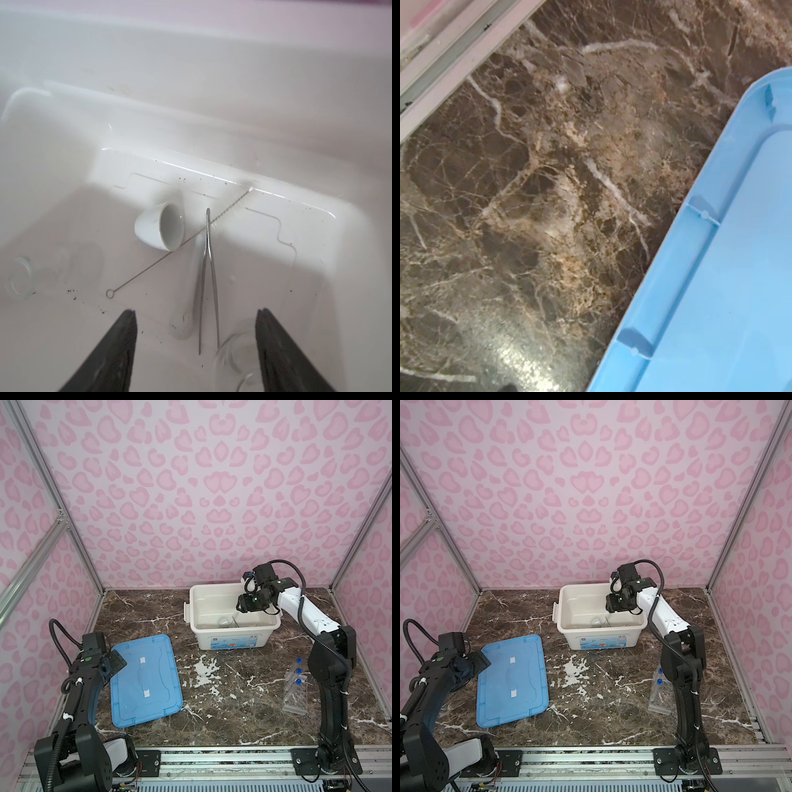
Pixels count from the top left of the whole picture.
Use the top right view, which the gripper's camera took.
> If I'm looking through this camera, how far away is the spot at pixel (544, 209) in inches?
7.4 inches
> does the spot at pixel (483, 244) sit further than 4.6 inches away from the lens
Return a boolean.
true
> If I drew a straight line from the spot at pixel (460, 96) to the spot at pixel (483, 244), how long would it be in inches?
2.9 inches
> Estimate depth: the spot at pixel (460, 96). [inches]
7.7 inches
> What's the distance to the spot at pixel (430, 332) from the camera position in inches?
7.4 inches
